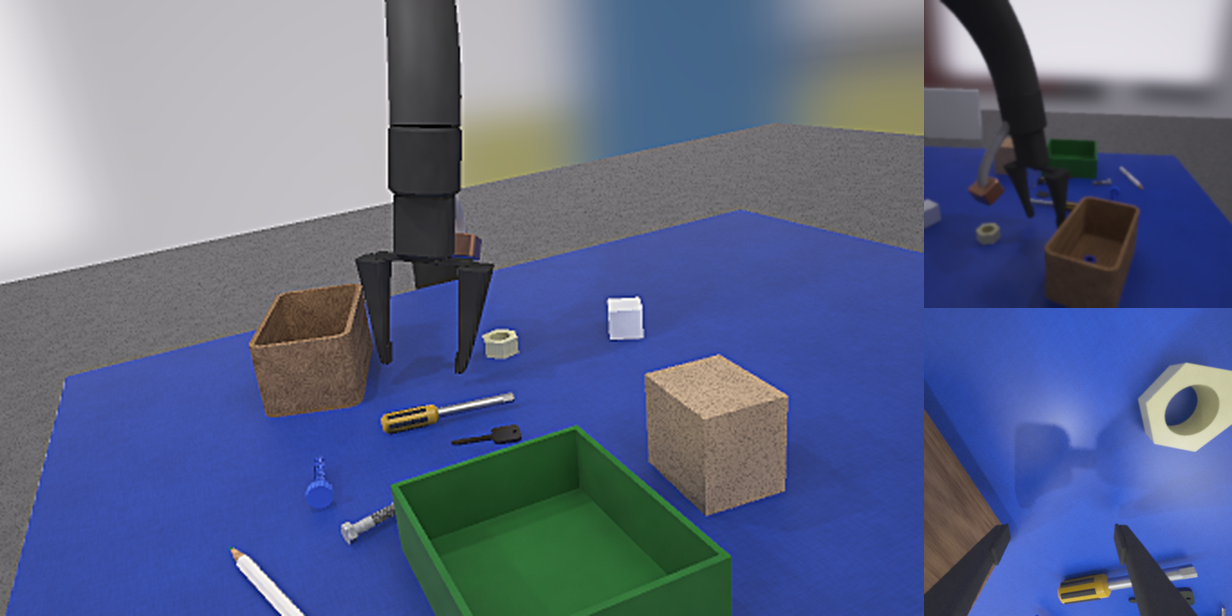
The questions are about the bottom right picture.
The forward distance from the fingertips along the approach axis to the bolt at (1223,611) is 8 mm.
To be in line with the bolt at (1223,611), the fingertips should slide 136 mm right.
Lining up the fingers on the screwdriver means moving them 32 mm right and 64 mm down.
The forward offset of the screwdriver from the gripper's fingertips along the gripper's pointing direction is 10 mm.
In the end effector frame, the vertical misalignment between the approach axis and the bolt at (1223,611) is 95 mm down.
